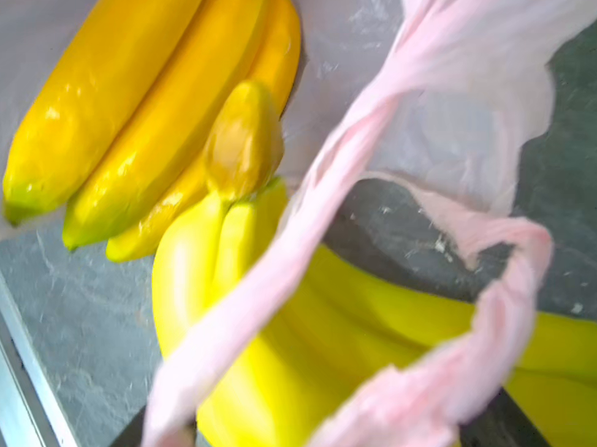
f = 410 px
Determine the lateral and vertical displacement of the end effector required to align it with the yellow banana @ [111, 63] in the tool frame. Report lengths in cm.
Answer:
It's 9 centimetres left and 5 centimetres up.
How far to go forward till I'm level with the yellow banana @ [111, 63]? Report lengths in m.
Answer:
About 0.12 metres along the axis.
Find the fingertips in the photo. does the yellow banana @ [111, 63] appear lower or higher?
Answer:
In the photo, the yellow banana @ [111, 63] appears higher than the fingertips.
